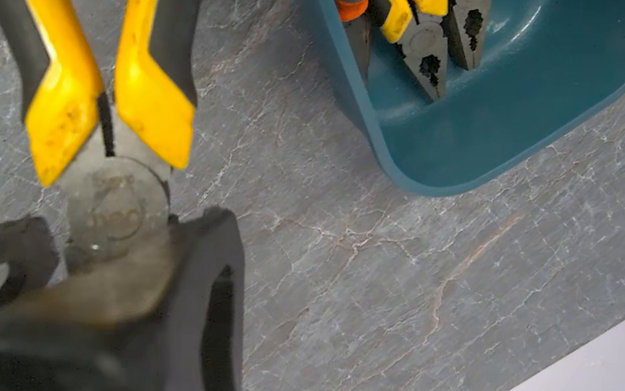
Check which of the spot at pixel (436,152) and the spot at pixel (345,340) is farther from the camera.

the spot at pixel (345,340)

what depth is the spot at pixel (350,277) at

36.1cm

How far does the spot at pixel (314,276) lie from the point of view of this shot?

34.7cm

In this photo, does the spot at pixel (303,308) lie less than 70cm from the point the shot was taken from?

yes

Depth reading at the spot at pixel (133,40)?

7.6cm

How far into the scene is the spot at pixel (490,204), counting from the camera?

38.5cm

